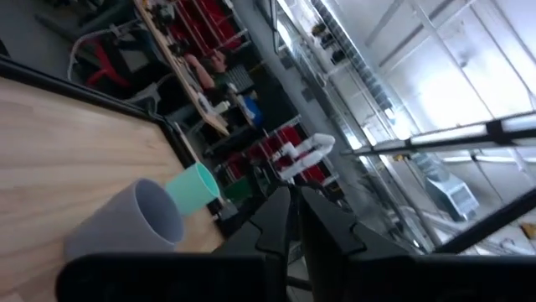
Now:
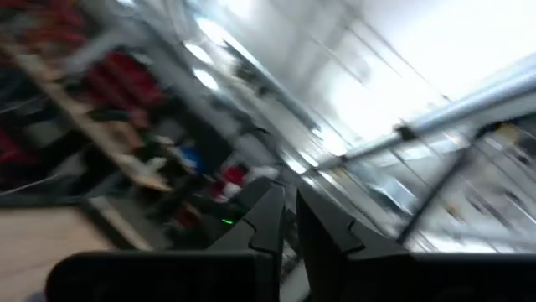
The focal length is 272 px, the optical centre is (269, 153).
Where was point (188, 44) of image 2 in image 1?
out of view
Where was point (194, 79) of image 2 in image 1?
[275, 32]
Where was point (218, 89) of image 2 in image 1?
[291, 45]
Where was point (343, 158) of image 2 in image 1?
[407, 143]
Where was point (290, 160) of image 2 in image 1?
[348, 133]
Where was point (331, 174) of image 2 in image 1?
[388, 157]
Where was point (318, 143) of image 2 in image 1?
[384, 122]
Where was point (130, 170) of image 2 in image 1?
[201, 107]
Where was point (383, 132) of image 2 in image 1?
[463, 124]
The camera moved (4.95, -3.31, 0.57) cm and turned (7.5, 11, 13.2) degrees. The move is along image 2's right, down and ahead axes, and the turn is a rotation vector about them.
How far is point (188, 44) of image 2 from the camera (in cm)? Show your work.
Match in image 1: out of view, so can't triangulate
Estimated depth: about 402.6 cm
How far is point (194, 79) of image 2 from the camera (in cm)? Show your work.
Match in image 1: (275, 32)
Lens distortion: small
Without the rotation = (275, 32) rotated by (-7.5, -11, -13.2) degrees = (200, 78)
Shift in x = 200 - 194 = 6 px, too small to triangulate
Estimated depth: about 426.6 cm
